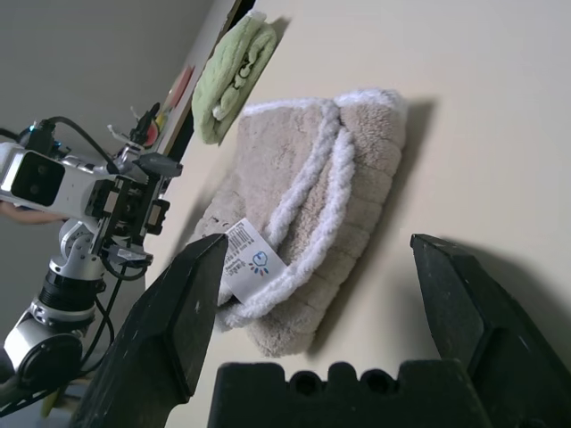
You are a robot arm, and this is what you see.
sensor-to-white tag @ [245, 258] distance (millimetres): 144
the spot at pixel [88, 205] z distance from camera (millimetres): 321
farther object (the spot at pixel [393, 226] | the spot at pixel [538, 228]): spot at pixel [393, 226]
nearer of the spot at pixel [246, 225] and the spot at pixel [319, 390]: spot at pixel [319, 390]
depth at the spot at pixel [324, 276] (millimetres): 148
depth of the spot at pixel [438, 110] (millimetres): 157
